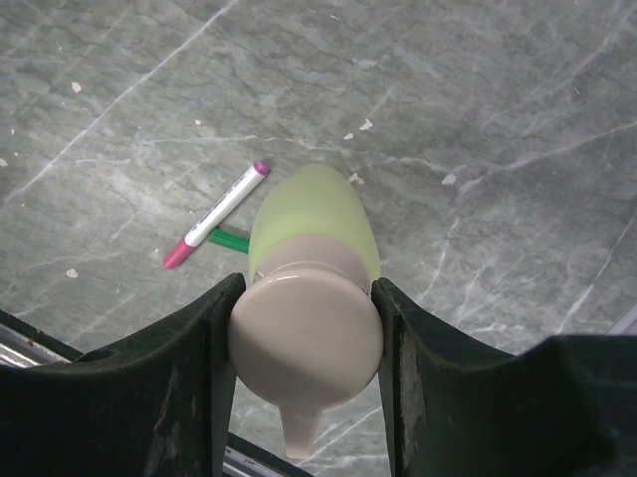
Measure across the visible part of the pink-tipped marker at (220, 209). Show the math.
Actual size ≈ 12.4 cm
Opposite edges: (165, 267), (266, 163)
Size in pixels = √((266 - 165)² + (267 - 163)²) = 145 px
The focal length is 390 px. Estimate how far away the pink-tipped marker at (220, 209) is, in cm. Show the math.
Depth = focal length × actual size / size in pixels = 390 × 12.4 / 145 = 33.4 cm
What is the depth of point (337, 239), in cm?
14.8
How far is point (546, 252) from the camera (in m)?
0.321
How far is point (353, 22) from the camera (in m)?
0.279
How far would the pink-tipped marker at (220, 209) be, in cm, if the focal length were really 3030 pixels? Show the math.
Depth = focal length × actual size / size in pixels = 3030 × 12.4 / 145 = 259.1 cm
